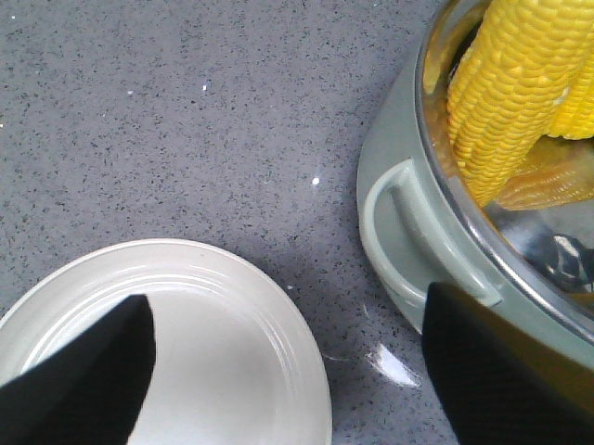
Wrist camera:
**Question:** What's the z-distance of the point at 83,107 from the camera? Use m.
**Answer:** 0.35

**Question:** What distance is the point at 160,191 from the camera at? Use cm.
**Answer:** 33

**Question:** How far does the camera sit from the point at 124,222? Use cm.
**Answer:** 32

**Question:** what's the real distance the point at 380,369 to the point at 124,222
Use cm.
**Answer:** 20

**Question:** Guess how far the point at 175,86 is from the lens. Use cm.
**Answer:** 37

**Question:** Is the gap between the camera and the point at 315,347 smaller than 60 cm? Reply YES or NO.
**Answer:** YES

